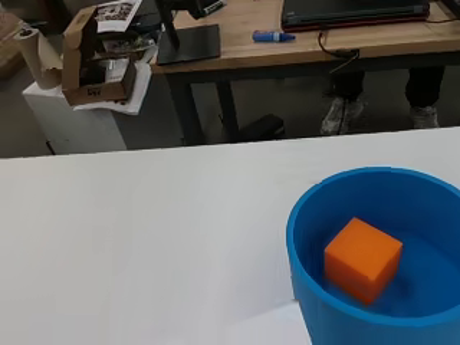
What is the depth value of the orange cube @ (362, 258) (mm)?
~406 mm

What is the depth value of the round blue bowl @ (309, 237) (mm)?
~436 mm

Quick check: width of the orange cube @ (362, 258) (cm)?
~7.2 cm

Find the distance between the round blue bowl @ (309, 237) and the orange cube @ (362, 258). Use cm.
~5.5 cm

